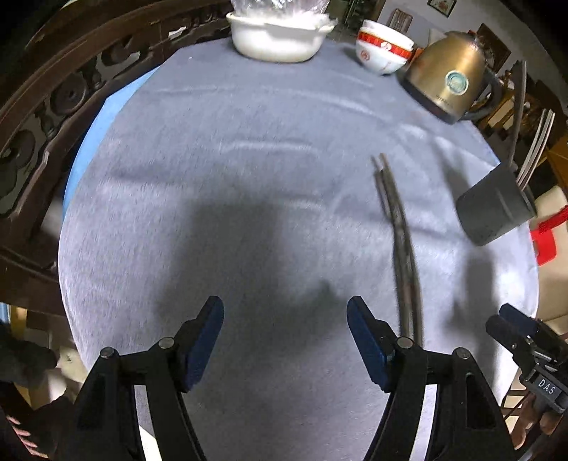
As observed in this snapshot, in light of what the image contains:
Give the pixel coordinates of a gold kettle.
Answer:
(449,83)

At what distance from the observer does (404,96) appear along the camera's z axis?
0.995ft

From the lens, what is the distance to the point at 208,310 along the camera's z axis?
0.10m

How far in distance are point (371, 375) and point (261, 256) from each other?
103 millimetres

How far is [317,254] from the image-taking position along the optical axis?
15.7 centimetres

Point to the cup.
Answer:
(493,209)

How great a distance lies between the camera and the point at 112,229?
0.442ft

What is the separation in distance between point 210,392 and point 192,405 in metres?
0.02

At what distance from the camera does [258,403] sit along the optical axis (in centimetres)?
11.4

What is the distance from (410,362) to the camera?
6.1 centimetres

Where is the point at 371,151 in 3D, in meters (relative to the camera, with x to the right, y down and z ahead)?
(0.096, -0.101, 0.210)

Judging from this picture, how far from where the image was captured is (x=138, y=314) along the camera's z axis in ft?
0.39

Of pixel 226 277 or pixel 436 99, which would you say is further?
pixel 436 99

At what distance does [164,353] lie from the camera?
2.59 inches

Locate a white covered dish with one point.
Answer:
[280,34]

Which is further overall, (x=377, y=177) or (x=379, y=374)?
(x=377, y=177)

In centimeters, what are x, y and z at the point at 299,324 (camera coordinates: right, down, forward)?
(1.1, 5.4, 13.8)

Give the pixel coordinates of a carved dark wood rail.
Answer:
(42, 117)

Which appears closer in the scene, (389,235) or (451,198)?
(389,235)

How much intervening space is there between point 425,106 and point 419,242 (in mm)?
339

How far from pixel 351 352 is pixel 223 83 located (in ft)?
1.06
